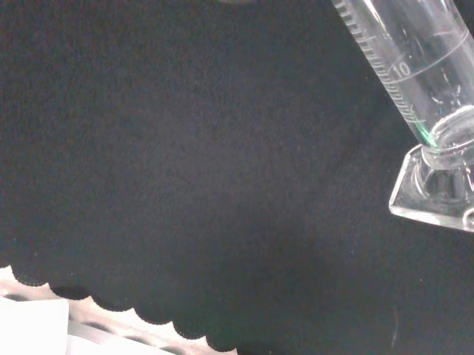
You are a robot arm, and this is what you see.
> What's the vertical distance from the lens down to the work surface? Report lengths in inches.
11.9 in
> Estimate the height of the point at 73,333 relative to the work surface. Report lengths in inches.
0.0 in
